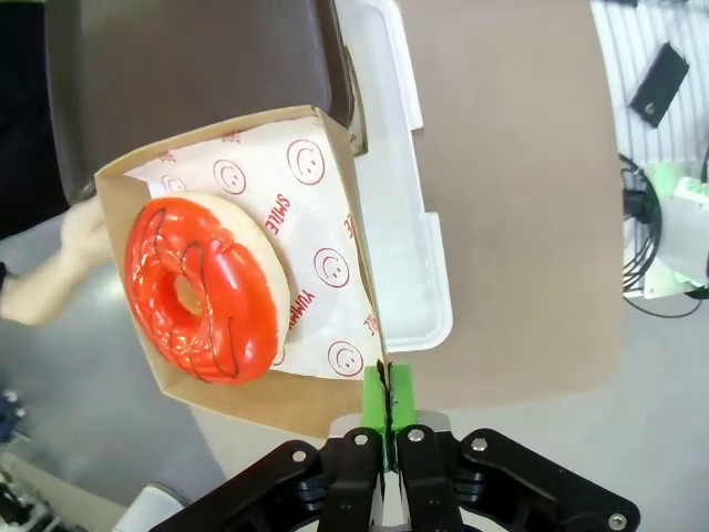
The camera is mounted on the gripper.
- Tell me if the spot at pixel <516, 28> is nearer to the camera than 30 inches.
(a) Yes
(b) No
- (a)
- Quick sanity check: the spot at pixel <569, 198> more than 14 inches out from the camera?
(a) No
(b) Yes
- (b)
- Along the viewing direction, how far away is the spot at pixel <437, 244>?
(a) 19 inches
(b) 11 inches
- (a)
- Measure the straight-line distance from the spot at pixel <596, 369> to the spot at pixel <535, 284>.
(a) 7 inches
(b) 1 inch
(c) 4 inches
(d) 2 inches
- (a)
